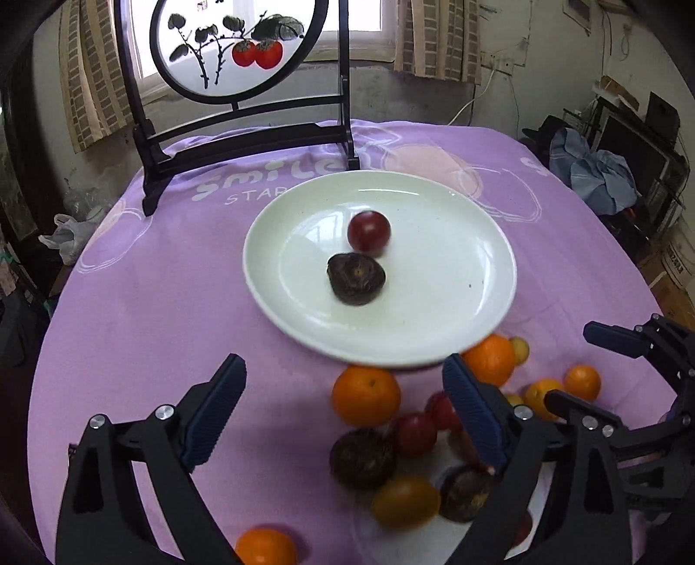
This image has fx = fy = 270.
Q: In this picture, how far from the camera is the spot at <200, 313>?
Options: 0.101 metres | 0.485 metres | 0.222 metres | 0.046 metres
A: 0.222 metres
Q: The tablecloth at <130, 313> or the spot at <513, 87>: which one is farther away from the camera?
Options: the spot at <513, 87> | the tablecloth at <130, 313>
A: the spot at <513, 87>
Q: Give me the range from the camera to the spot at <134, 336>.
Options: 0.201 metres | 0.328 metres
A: 0.201 metres
